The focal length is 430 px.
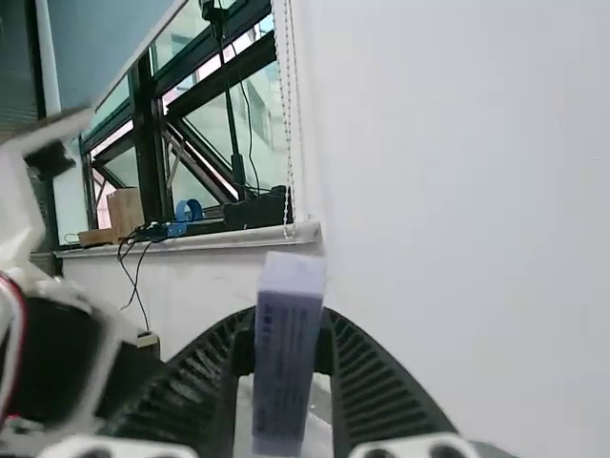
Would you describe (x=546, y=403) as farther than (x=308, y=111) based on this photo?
No

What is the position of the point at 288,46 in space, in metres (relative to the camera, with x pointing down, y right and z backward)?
(-0.284, -0.038, -0.668)

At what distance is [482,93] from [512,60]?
0.039 meters

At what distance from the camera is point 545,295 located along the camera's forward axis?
430mm

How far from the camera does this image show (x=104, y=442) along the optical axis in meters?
0.073

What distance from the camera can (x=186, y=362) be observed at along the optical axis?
100mm

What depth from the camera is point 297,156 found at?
2.203 ft

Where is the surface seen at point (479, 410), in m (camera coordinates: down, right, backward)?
(0.214, 0.197, -0.511)

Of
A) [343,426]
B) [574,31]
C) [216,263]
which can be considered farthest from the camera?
[216,263]

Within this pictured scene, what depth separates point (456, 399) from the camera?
532 millimetres

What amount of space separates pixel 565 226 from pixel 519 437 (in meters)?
0.244

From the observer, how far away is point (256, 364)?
4.80 inches

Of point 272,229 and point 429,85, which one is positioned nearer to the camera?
point 429,85

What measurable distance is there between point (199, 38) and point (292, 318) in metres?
1.249

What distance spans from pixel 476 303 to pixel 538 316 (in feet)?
0.218

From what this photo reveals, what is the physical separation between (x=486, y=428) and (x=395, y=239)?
246 millimetres

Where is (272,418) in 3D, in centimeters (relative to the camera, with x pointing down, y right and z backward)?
(5.8, -1.3, -13.2)

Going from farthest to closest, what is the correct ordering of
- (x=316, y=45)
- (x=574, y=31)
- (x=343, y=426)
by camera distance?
(x=316, y=45) → (x=574, y=31) → (x=343, y=426)

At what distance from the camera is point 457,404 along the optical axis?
53.2cm

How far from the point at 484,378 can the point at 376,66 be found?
1.306 ft

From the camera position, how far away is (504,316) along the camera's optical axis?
1.527ft

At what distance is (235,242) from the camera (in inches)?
31.97

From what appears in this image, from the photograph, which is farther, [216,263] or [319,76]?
[216,263]
